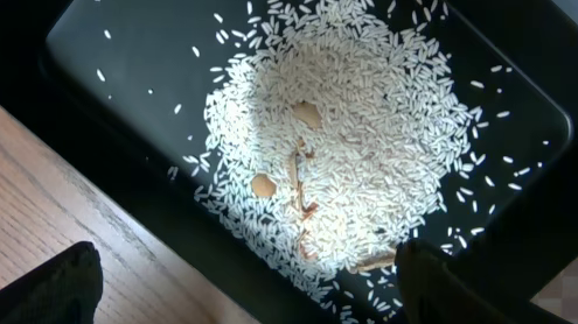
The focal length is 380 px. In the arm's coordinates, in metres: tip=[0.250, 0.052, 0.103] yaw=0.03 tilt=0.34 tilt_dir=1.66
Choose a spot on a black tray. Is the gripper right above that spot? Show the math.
Black tray: at (115, 135)
Where the gripper would land: (248, 166)
Gap right in the image ≈ -0.074 m
Gap up in the image ≈ 0.015 m
Image right, in the arm's axes = (cos(yaw), sin(yaw)) = (cos(0.03), sin(0.03)) = (1.000, 0.030)
Image up, in the arm's axes = (-sin(yaw), cos(yaw)) = (-0.030, 1.000)
Move = gap right × image right + gap up × image up = -0.074 × (1.000, 0.030) + 0.015 × (-0.030, 1.000) = (-0.074, 0.013) m
Target = tip + move = (0.250, 0.052) + (-0.074, 0.013) = (0.176, 0.065) m
Distance to move = √((-0.074)² + 0.013²) = 0.075 m
Lined up (within 0.02 m)? 0.075 ≥ 0.02, so no
